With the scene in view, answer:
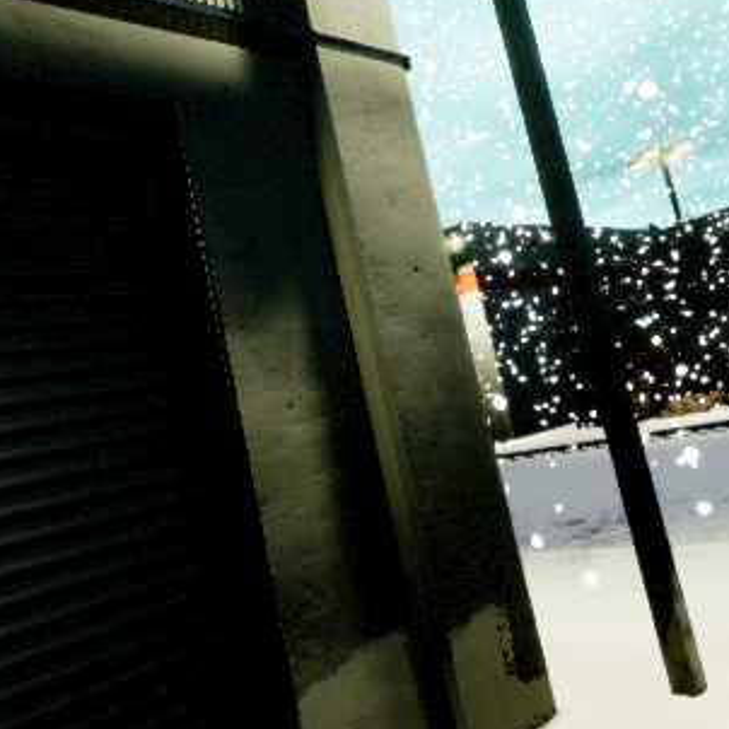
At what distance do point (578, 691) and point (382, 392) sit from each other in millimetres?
2743

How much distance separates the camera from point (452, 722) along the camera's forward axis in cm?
493

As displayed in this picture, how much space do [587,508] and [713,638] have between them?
9.18 metres

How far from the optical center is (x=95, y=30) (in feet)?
14.1

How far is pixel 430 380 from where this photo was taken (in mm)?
5330

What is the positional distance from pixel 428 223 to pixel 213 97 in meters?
1.79

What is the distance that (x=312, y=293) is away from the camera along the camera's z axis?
16.5 feet

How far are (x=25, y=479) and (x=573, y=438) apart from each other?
1113 inches

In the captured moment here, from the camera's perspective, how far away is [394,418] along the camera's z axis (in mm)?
5044

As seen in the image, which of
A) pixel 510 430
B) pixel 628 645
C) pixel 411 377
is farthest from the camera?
pixel 510 430

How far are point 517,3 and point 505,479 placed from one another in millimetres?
19202

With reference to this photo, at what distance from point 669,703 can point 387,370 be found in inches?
114

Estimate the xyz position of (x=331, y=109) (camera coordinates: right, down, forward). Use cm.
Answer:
(-22, -177, 520)

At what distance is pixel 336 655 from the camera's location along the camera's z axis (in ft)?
15.1

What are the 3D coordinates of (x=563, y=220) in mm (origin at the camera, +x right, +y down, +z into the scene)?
(1455, -1069, 5585)

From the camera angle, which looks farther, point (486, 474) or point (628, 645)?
point (628, 645)

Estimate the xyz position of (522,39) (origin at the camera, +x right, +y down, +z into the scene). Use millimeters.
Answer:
(1189, -2456, 5651)

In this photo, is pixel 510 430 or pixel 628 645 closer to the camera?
pixel 628 645

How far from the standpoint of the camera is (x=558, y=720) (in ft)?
17.7

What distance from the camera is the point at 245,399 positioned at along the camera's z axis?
4.52 m

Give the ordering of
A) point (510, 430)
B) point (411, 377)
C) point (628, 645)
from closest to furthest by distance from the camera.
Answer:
point (411, 377) → point (628, 645) → point (510, 430)

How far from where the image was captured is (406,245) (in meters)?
5.45
